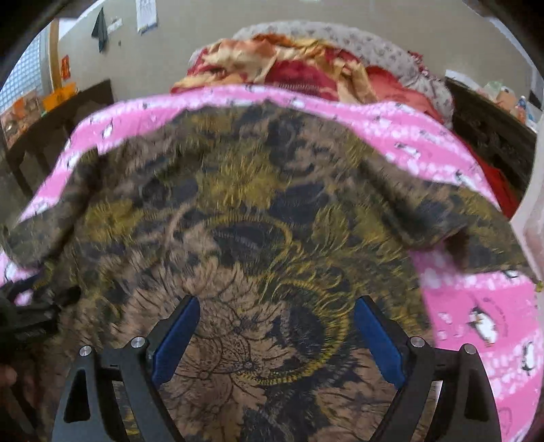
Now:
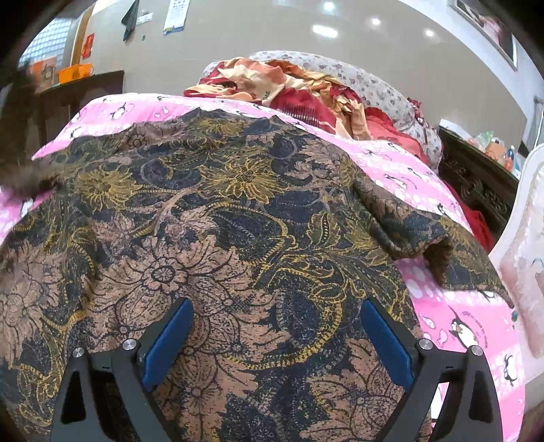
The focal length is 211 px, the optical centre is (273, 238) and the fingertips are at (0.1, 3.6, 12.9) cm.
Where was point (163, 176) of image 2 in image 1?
[162, 197]
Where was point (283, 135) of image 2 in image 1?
[278, 120]
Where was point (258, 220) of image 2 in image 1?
[260, 229]
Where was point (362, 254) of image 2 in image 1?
[372, 250]
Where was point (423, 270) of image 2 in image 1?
[443, 254]
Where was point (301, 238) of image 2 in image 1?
[306, 243]
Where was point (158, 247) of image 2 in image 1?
[166, 277]
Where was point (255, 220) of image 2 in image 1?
[257, 229]
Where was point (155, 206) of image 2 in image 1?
[158, 232]
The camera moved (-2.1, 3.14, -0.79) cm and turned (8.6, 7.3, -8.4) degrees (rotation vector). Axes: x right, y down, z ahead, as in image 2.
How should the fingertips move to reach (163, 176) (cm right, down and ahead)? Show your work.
In image 1: (162, 197)
Lens distortion: large, but it has little effect on this depth
Without the rotation = (162, 197) rotated by (-8.6, -7.3, 8.4) degrees = (134, 209)
Shift in y = 209 - 176 = 33 px
Pixels from centre = 209 - 238 = -29 px
Depth = (focal length * move down - pixels from centre * move ahead) / shift = (211 * 3.14 - (-29) * (-0.79)) / 33 = (662.54 - 22.91) / 33 = 639.63 / 33 = 19.4 cm
Right of the camera: about -11.7 cm
Down from the camera: about -6.6 cm
Offset = (right, down, depth) - fingertips = (-11.7, -6.6, 19.4) - (0.1, 3.6, 12.9) = (-11.8, -10.2, 6.5) cm
Would the fingertips close on that exact spot? no
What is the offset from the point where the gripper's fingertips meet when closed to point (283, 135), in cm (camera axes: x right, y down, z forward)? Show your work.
In image 1: (278, 120)
Lens distortion: too large to triangulate
Depth: about 28.5 cm
Right of the camera: about 1.4 cm
Down from the camera: about -15.3 cm
Offset = (right, down, depth) - fingertips = (1.4, -15.3, 28.5) - (0.1, 3.6, 12.9) = (1.3, -18.9, 15.6) cm
Would the fingertips close on that exact spot? no
